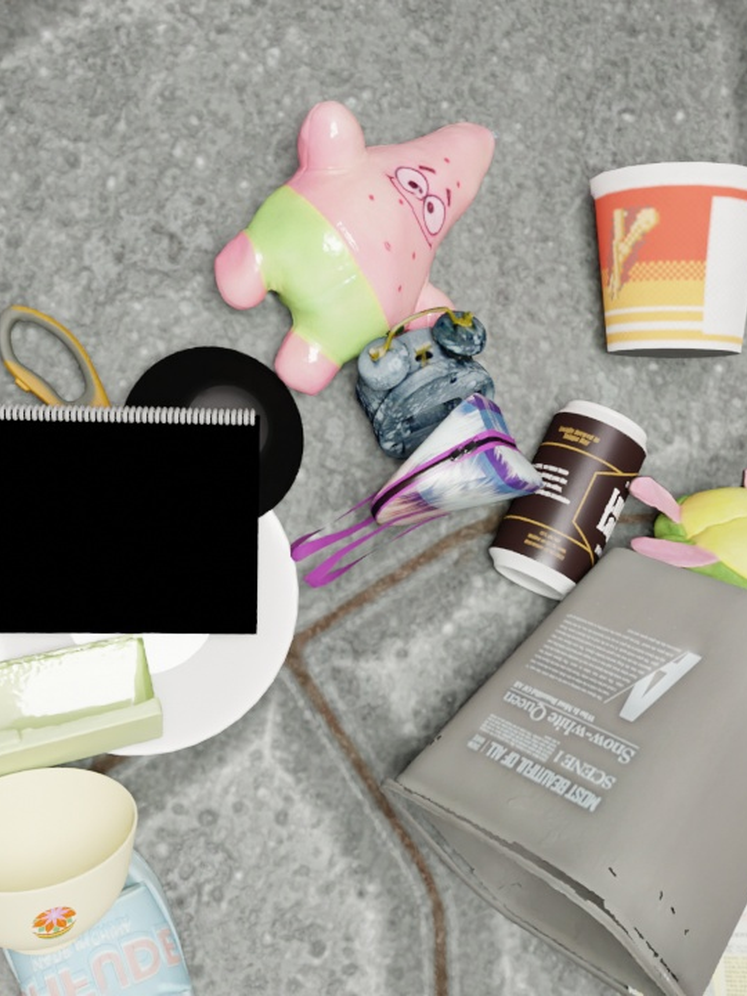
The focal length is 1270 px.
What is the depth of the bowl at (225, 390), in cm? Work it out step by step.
Opposite edges: (151, 366), (294, 481)
Actual size ~ 11.9 cm
Apparent size = sqrt((294 - 151)**2 + (481 - 366)**2) = 184 px
Depth = focal length * actual size / apparent size = 1270 * 11.9 / 184 = 82.1 cm
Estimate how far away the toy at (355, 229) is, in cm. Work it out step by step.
Opposite edges: (472, 123), (299, 393)
Actual size ~ 21.9 cm
Apparent size = sqrt((472 - 299)**2 + (393 - 123)**2) = 321 px
Depth = focal length * actual size / apparent size = 1270 * 21.9 / 321 = 86.6 cm
